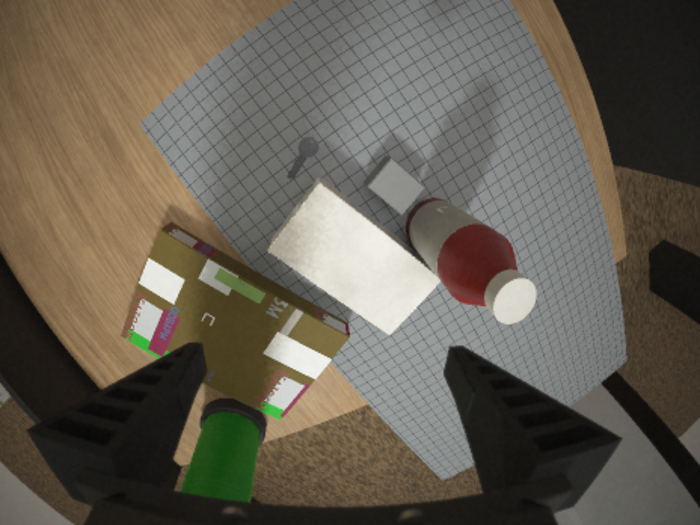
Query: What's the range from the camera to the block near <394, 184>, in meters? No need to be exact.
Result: 0.29 meters
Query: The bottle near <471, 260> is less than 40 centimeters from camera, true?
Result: yep
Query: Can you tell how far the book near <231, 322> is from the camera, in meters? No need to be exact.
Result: 0.33 meters
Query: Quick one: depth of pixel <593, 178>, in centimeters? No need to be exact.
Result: 34 centimeters
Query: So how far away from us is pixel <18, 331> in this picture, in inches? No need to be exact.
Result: 12 inches
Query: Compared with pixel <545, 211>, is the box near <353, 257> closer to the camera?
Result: yep
